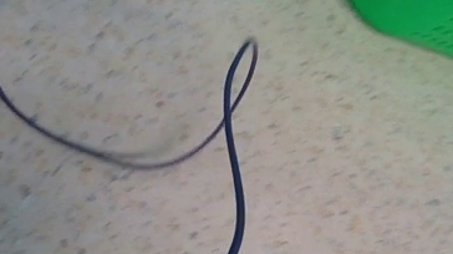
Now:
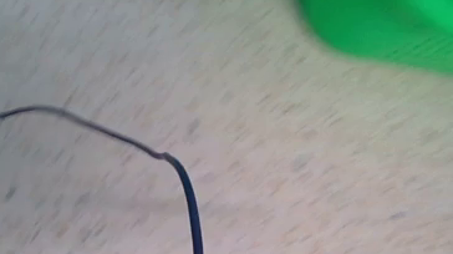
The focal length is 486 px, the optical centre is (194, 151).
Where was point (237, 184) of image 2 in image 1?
[274, 147]
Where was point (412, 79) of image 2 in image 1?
[447, 67]
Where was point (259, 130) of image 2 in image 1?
[298, 94]
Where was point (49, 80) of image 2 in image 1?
[82, 9]
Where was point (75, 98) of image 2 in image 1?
[109, 33]
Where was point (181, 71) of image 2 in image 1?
[220, 22]
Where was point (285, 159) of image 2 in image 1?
[323, 128]
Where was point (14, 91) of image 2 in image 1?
[43, 14]
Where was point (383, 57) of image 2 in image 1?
[425, 37]
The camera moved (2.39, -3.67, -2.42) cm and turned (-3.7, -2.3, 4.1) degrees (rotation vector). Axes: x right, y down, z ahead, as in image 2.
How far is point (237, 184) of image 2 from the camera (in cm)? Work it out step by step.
Match in image 1: (274, 147)
Lens distortion: small
With the camera's turn undone = (274, 147) rotated by (3.7, 2.3, -4.1) degrees = (293, 109)
Disparity in y = 109 - 184 = -75 px
Pixels from centre = 109 - 151 = -42 px
Depth = (focal length × move down - pixels from centre × move ahead) / disparity = (486 × (-3.67) - (-42) × (-2.42)) / (-75) = (-1783.62 - 101.64) / (-75) = -1885.26 / (-75) = 25.1 cm
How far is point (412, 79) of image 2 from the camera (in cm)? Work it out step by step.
Match in image 1: (447, 67)
Lens distortion: small
With the camera's turn undone = (447, 67) rotated by (3.7, 2.3, -4.1) degrees = (468, 13)
Disparity in y = 13 - 79 = -66 px
Pixels from centre = 13 - 151 = -138 px
Depth = (focal length × move down - pixels from centre × move ahead) / disparity = (486 × (-3.67) - (-138) × (-2.42)) / (-66) = (-1783.62 - 333.96) / (-66) = -2117.58 / (-66) = 32.1 cm
